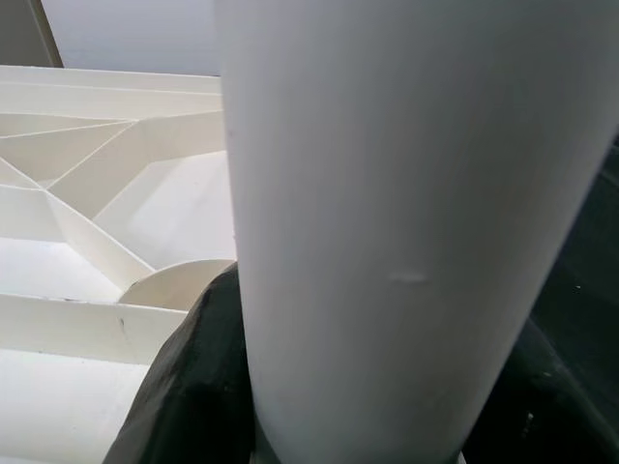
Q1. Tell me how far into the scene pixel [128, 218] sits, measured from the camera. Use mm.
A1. 219 millimetres

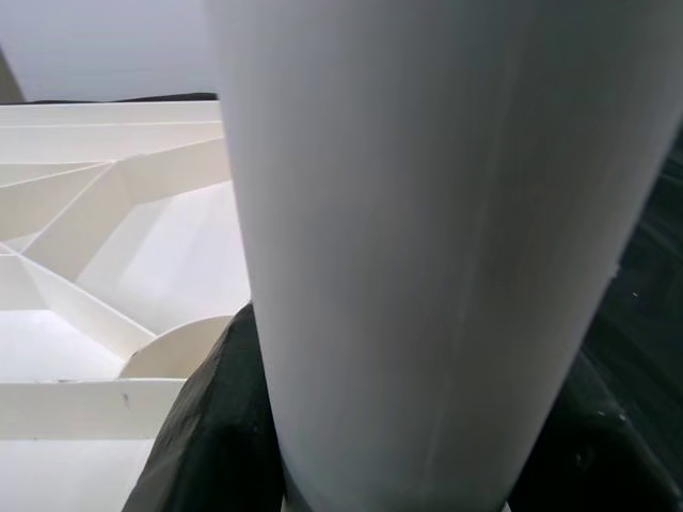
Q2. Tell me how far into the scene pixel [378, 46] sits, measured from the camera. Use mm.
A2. 40 millimetres

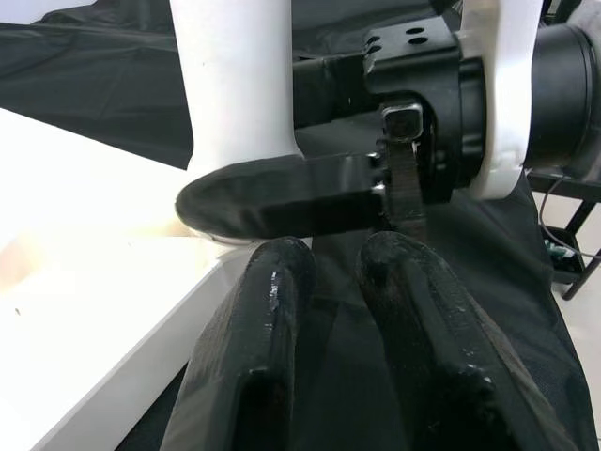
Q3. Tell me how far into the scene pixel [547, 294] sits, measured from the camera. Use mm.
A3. 174 millimetres

